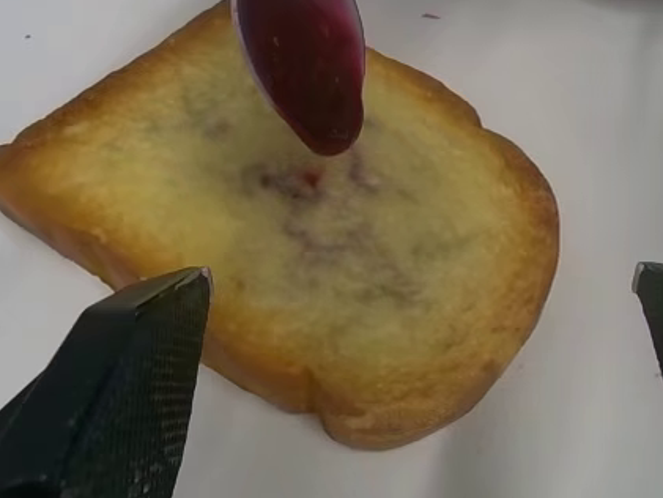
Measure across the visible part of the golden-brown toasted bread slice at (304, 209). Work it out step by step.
Physical size ≈ 13.5 cm
Opposite edges: (119, 71), (508, 362)
Size in the image = √((508 − 119)² + (362 − 71)²) = 486 px
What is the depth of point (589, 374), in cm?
17.1
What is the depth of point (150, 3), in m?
0.224
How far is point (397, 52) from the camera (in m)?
0.230
